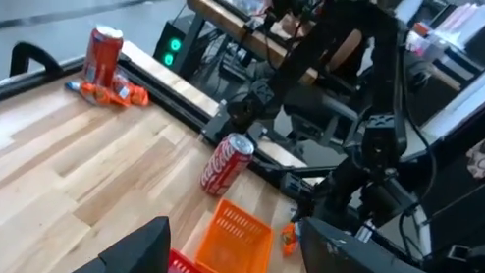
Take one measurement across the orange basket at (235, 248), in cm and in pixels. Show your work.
Real size ~ 12.0 cm
Edges: (204, 236), (267, 263)
Size in the image = sqrt((267 - 204)**2 + (263 - 236)**2) = 69 px
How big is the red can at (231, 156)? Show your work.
Real size ~ 13.2 cm
Edges: (204, 189), (247, 137)
Size in the image = sqrt((247 - 204)**2 + (189 - 137)**2) = 67 px
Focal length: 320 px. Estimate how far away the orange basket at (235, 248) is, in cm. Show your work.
Distance = focal length * real size / size in the image = 320 * 12.0 / 69 = 55.7 cm
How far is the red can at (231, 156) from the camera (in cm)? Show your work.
Distance = focal length * real size / size in the image = 320 * 13.2 / 67 = 63.0 cm
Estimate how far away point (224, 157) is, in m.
0.590
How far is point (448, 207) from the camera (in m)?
2.746
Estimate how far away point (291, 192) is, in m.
0.642
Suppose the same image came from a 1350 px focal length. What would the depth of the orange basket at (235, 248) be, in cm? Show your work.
Distance = focal length * real size / size in the image = 1350 * 12.0 / 69 = 234.8 cm
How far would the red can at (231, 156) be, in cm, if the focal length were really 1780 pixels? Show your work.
Distance = focal length * real size / size in the image = 1780 * 13.2 / 67 = 350.7 cm
